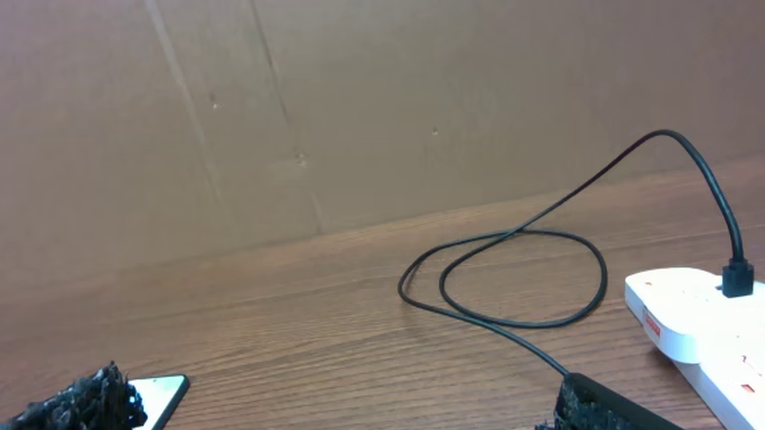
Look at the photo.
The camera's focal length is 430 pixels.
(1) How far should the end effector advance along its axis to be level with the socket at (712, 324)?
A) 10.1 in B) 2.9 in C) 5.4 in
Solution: C
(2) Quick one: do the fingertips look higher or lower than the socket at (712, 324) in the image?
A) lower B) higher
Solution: A
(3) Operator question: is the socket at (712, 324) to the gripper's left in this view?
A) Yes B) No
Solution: B
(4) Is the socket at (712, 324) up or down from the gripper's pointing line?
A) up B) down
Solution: B
